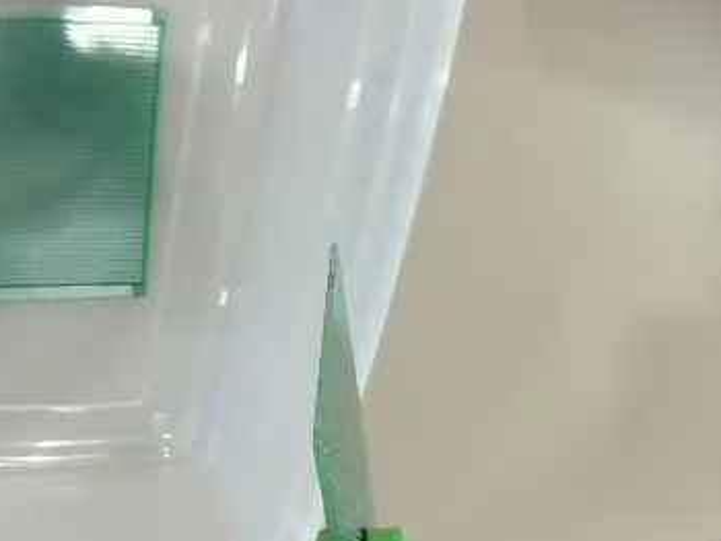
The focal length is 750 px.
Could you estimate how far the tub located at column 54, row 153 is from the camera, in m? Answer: 0.275 m
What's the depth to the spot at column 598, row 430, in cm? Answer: 48.4 cm
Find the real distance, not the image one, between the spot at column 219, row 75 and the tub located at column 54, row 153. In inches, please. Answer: 2.8 in
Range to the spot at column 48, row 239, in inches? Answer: 11.3 in
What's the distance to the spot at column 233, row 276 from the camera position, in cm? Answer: 32.6 cm
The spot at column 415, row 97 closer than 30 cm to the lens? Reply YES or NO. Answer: YES
